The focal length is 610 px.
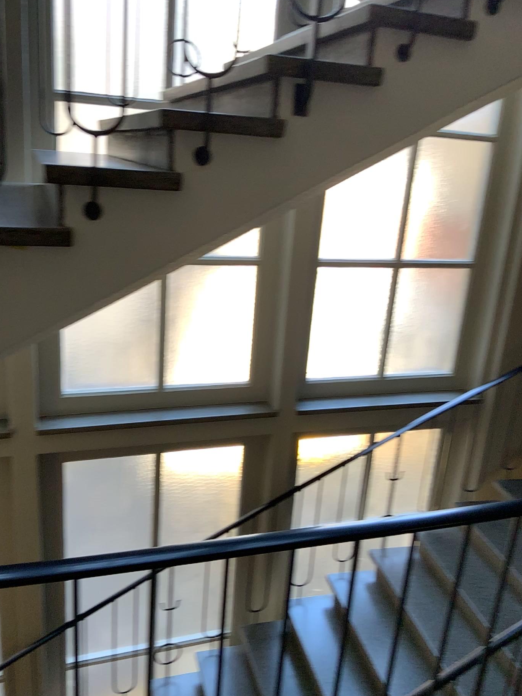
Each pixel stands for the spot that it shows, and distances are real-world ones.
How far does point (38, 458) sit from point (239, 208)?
260 cm

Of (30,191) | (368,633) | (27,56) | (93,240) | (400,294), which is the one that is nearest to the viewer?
(93,240)

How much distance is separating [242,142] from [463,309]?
3.23 m

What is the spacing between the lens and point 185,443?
156 inches

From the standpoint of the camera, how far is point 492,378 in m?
4.59

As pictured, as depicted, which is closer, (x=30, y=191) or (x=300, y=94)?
(x=300, y=94)

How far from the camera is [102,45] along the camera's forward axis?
10.5 ft

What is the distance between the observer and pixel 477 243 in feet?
14.5

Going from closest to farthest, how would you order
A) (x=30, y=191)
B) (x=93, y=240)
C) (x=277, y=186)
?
(x=93, y=240) < (x=277, y=186) < (x=30, y=191)

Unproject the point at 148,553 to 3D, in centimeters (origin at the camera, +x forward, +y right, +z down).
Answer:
(112, -21, 37)

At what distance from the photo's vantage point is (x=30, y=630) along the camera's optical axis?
404cm

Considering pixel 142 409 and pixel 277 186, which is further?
pixel 142 409

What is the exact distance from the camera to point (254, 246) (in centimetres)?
392

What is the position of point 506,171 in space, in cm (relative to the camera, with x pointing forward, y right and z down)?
(425, 172, -124)

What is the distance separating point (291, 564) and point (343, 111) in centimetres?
365

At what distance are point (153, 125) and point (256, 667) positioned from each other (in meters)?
3.52

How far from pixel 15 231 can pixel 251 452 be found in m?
2.89

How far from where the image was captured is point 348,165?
1.85 metres

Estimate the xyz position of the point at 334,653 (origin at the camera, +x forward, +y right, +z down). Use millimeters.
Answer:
(3907, 465, 1933)

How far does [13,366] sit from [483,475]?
355 centimetres

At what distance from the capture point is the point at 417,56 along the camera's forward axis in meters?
1.78

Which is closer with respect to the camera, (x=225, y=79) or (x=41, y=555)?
(x=225, y=79)

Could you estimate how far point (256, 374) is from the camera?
415cm
